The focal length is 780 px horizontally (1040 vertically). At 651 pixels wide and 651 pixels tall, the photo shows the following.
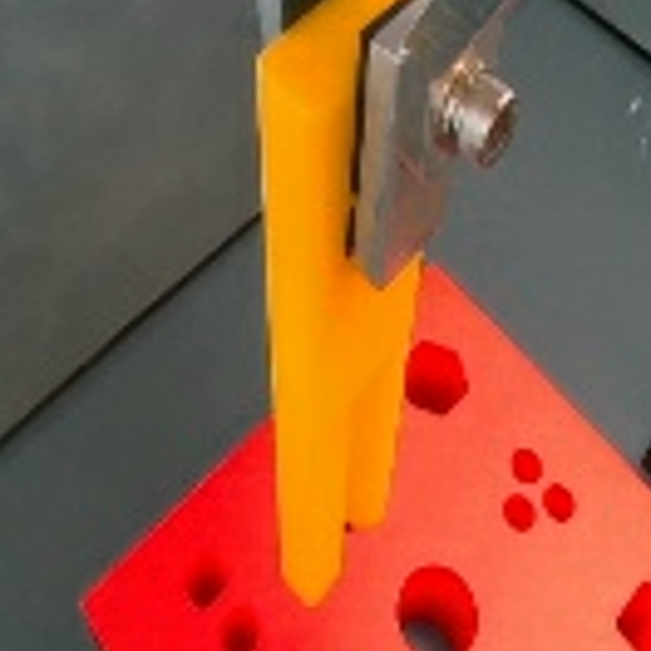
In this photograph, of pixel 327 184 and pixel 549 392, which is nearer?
pixel 327 184

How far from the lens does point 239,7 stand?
489 millimetres

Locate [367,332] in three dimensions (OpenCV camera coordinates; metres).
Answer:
(0.009, 0.001, 0.170)

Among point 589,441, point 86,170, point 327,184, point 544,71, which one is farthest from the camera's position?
point 544,71

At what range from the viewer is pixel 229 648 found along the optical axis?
1.146 feet

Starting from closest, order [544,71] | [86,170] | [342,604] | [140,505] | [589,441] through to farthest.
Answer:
[342,604] < [589,441] < [140,505] < [86,170] < [544,71]

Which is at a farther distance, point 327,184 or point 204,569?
point 204,569

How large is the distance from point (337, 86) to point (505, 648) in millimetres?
264

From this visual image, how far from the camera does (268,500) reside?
0.37 metres

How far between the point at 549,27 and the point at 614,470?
331 mm

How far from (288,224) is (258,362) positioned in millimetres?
328

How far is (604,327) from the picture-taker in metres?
0.48

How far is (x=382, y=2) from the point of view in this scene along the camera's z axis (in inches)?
5.14

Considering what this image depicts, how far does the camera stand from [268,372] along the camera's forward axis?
0.46 metres

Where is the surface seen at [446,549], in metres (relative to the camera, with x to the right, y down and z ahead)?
(0.056, 0.078, 0.357)

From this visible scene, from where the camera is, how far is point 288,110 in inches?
4.78

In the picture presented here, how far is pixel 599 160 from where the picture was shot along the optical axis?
1.792ft

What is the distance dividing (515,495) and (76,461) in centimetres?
23.7

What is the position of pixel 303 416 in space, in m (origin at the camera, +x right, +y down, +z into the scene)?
(-0.005, 0.015, 0.172)

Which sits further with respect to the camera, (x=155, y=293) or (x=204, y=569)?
(x=155, y=293)

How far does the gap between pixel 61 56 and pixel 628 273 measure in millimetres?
360

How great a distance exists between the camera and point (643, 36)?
0.60 meters

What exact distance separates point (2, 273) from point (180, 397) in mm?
111
